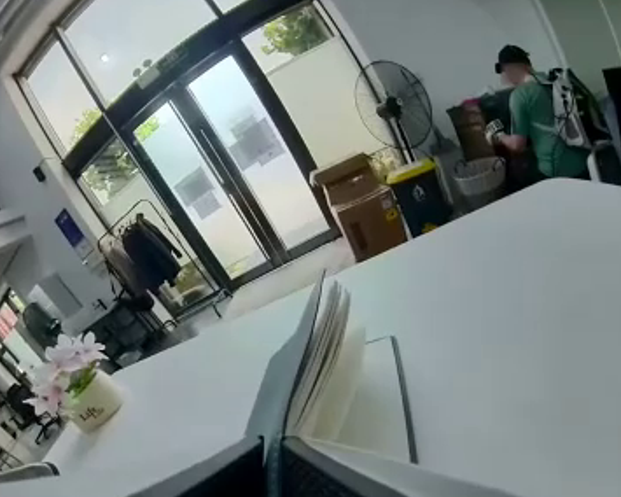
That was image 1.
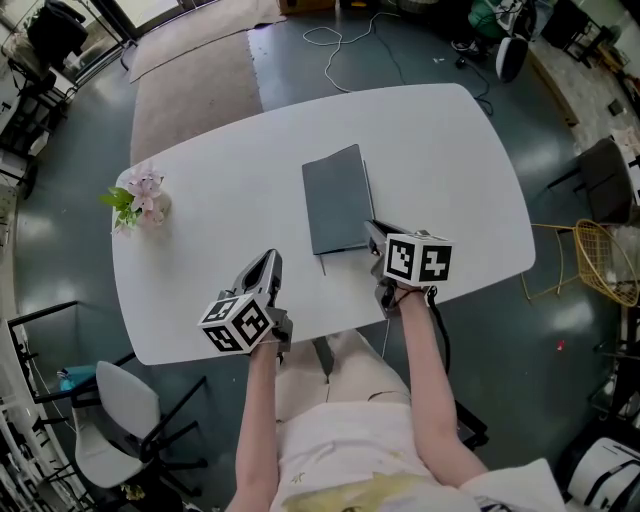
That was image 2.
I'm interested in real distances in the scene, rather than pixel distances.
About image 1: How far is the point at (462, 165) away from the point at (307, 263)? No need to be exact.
approx 171 centimetres

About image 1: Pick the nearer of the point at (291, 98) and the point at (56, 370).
The nearer one is the point at (56, 370).

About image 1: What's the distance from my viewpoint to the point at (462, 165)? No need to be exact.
The camera is 203 centimetres from the point at (462, 165).

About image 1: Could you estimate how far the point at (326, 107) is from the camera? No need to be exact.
Its depth is about 268 centimetres.

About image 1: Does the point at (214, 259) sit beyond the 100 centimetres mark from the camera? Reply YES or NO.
YES

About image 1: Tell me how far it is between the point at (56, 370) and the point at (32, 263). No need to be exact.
Just about 439 centimetres.

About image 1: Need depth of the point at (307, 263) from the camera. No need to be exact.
286 centimetres.

